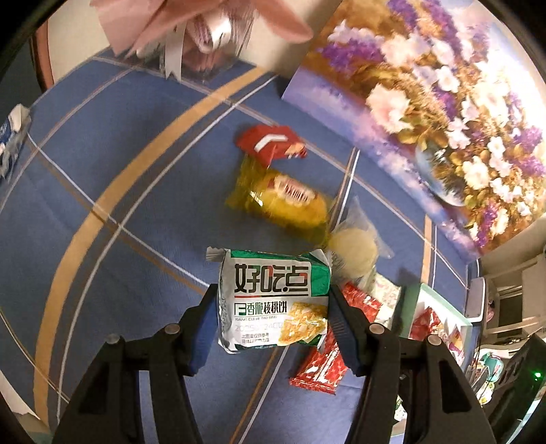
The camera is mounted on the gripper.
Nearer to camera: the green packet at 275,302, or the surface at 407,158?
green packet at 275,302

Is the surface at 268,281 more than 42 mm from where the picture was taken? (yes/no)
yes

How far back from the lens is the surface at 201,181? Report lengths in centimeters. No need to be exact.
21

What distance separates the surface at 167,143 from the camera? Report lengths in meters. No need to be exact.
0.21

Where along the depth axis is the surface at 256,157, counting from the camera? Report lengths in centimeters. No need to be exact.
21

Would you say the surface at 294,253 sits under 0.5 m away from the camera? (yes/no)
yes

